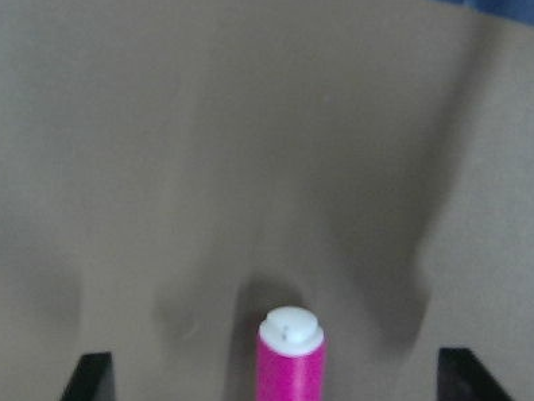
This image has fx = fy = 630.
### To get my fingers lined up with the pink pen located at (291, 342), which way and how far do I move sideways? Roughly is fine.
3 mm to the right

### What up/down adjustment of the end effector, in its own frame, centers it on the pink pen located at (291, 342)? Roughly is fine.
14 mm up

